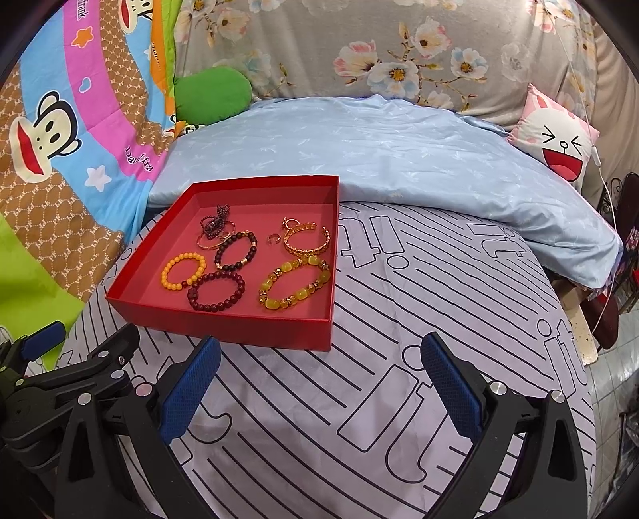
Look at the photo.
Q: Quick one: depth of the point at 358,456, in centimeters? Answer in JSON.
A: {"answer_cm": 14.0}
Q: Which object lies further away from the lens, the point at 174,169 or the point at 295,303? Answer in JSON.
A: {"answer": "point at 174,169"}
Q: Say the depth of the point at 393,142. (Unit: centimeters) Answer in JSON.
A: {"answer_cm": 48.8}
